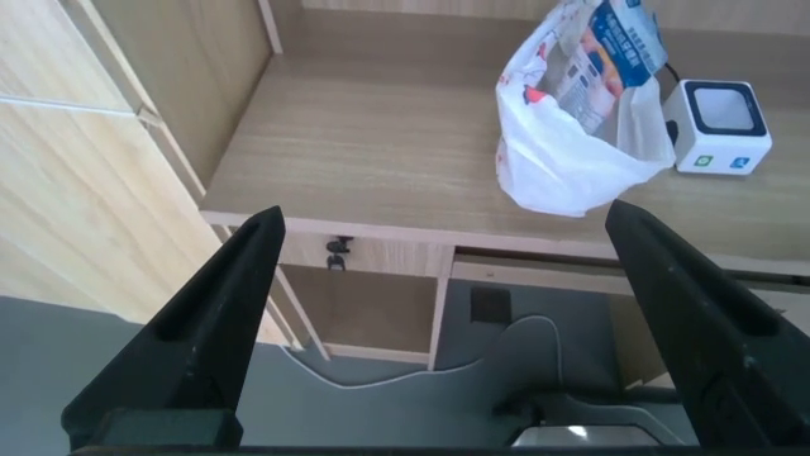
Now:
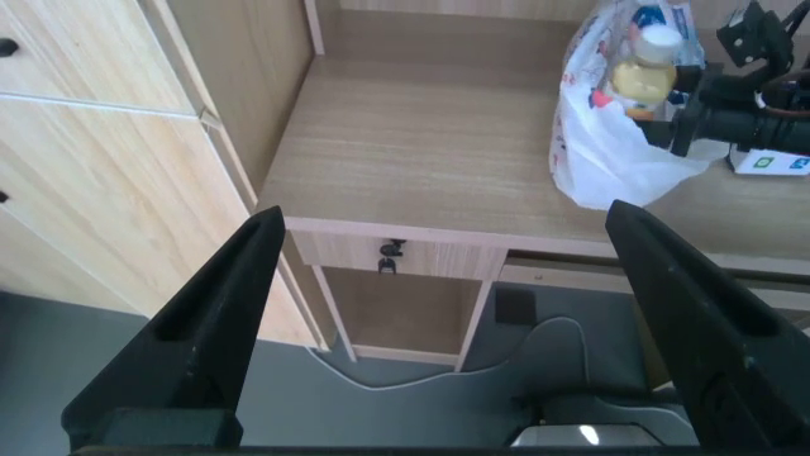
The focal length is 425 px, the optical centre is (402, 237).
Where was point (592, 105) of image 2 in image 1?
[528, 103]
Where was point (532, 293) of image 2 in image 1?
[508, 291]
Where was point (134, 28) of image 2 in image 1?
[58, 24]
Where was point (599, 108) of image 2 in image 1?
[534, 105]
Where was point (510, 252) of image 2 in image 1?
[457, 249]
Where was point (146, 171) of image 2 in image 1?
[94, 169]
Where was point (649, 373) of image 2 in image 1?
[622, 371]
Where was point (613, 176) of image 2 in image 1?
[552, 174]
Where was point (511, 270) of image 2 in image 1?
[464, 267]
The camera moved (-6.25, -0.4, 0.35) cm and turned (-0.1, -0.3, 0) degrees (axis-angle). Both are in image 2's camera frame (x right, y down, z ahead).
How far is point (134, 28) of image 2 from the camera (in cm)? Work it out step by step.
In image 1: (58, 24)
Lens distortion: small
Without the rotation = (58, 24) rotated by (0.1, 0.3, 0) degrees = (61, 24)
Parallax in x = 61 - 134 = -73 px
Pixels from centre = 61 - 402 = -341 px
Depth = (focal length × move right - pixels from centre × move ahead) / parallax = (425 × (-6.25) - (-341) × 0.35) / (-73) = (-2656.25 - (-119.35)) / (-73) = -2536.9 / (-73) = 34.8 cm
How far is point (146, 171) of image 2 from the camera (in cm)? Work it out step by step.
In image 1: (94, 169)
Lens distortion: small
Without the rotation = (94, 169) rotated by (0.1, 0.3, 0) degrees = (97, 168)
Parallax in x = 97 - 146 = -49 px
Pixels from centre = 97 - 402 = -305 px
Depth = (focal length × move right - pixels from centre × move ahead) / parallax = (425 × (-6.25) - (-305) × 0.35) / (-49) = (-2656.25 - (-106.75)) / (-49) = -2549.5 / (-49) = 52.0 cm
